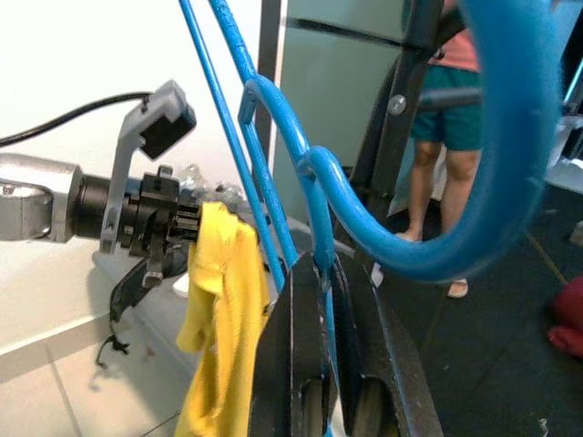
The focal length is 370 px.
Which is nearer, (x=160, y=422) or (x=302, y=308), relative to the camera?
(x=302, y=308)

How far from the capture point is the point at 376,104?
8.77 inches

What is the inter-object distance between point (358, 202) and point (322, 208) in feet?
0.043

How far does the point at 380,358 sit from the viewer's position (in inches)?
2.64

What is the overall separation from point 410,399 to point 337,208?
0.126ft

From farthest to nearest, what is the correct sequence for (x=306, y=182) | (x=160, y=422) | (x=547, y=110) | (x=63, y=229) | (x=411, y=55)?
(x=160, y=422) → (x=63, y=229) → (x=411, y=55) → (x=306, y=182) → (x=547, y=110)

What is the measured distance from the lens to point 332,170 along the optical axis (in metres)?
0.077

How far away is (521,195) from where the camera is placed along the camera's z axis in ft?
0.213

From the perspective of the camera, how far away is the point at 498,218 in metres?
0.065

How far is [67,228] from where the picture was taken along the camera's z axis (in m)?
0.274

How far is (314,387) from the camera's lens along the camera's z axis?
6.4 centimetres

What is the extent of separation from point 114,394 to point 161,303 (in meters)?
0.365

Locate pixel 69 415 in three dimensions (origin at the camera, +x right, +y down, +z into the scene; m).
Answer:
(-0.555, 0.504, 0.915)

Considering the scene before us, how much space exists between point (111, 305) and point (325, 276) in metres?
0.851

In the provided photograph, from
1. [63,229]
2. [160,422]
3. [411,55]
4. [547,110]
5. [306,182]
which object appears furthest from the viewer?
[160,422]

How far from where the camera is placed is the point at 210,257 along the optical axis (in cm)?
26.9

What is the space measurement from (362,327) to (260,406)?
0.079 feet

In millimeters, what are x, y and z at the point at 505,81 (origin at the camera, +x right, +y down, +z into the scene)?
(38, -24, 64)

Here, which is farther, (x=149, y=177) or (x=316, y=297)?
(x=149, y=177)

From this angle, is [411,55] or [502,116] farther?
[411,55]

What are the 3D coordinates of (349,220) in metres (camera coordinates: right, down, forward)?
(0.012, 0.001, 0.078)

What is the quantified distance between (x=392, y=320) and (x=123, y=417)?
1.071 metres

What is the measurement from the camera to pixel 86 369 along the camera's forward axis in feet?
3.290
